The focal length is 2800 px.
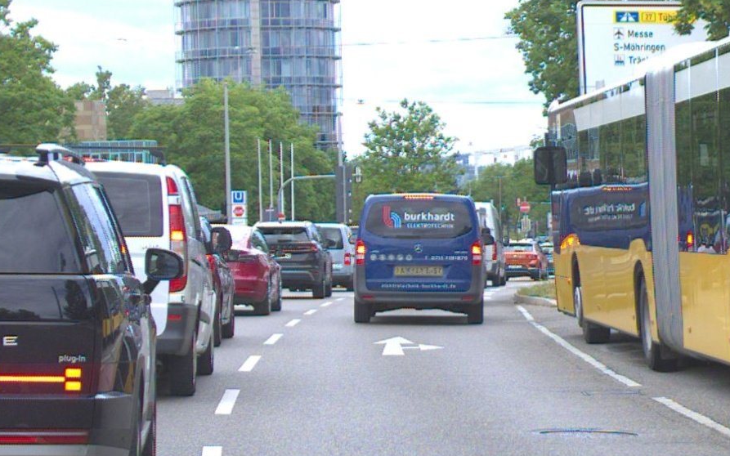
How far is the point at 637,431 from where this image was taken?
63.9 ft

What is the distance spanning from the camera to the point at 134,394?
35.6 ft

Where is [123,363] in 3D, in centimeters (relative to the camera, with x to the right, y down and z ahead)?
(-95, 53, 1097)

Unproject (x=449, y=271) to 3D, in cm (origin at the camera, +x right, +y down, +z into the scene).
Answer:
(118, 61, 3936)

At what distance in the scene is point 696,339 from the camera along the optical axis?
83.7 feet

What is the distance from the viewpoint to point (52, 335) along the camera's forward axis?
10542 millimetres

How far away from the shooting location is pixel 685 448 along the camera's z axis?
18.0 meters

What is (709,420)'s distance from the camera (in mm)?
20084

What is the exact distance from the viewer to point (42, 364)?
10669mm

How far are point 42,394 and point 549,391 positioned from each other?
13074 mm

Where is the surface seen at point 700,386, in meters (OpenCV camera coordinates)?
(2.85, 1.34, 23.79)

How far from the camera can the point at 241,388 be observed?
23587 millimetres

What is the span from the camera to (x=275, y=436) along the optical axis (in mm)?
18544
